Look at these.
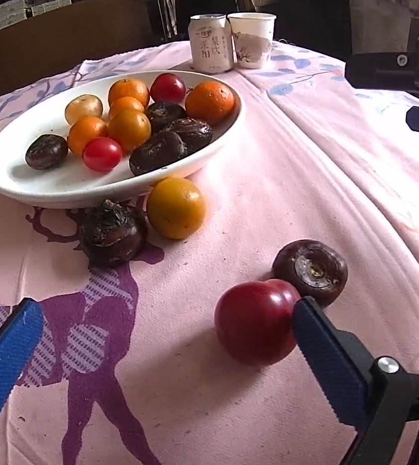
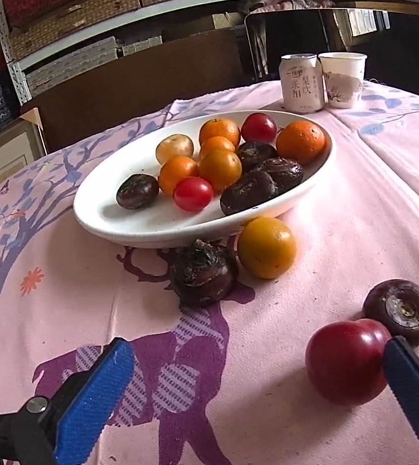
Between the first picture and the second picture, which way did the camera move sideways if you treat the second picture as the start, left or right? right
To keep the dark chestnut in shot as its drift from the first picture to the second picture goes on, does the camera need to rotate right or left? right
